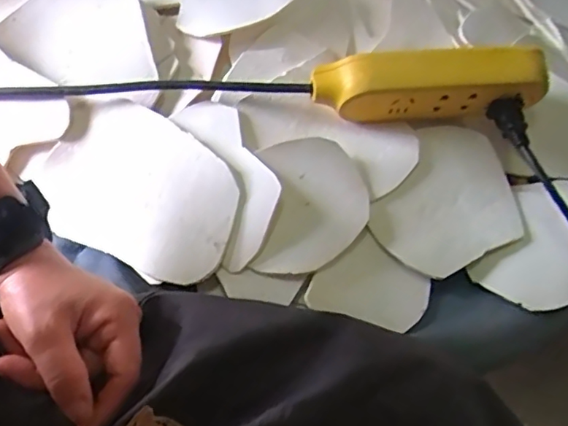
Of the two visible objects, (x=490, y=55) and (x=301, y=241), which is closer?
(x=301, y=241)

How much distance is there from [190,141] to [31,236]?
0.138m

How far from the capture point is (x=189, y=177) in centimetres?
41.0

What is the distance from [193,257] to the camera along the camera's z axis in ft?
1.296

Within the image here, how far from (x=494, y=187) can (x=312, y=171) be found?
16.2cm

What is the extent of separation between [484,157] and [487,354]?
6.51 inches

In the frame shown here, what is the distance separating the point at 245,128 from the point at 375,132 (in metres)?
0.107

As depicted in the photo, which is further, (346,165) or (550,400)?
(550,400)

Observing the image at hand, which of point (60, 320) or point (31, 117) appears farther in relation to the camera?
point (31, 117)

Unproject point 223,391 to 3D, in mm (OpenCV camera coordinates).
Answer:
(-33, 97, 305)

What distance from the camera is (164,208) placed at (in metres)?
0.407

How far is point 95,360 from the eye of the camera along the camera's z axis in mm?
315

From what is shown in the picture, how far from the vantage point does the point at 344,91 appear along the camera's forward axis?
43.4 cm

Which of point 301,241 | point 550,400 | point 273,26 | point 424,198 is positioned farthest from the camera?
point 550,400

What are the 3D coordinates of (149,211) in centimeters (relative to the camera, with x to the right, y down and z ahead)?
(-9.8, -0.1, 41.0)

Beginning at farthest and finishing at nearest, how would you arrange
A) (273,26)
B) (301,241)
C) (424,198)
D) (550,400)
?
1. (550,400)
2. (273,26)
3. (424,198)
4. (301,241)

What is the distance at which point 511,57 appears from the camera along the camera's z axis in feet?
1.558

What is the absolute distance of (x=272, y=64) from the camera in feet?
1.537

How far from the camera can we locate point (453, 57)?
1.487 ft

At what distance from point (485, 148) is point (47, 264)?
36.3 cm

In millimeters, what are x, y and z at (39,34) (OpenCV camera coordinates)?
(-200, -146, 461)

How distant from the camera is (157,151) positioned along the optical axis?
16.61 inches

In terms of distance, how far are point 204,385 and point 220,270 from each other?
0.347 feet
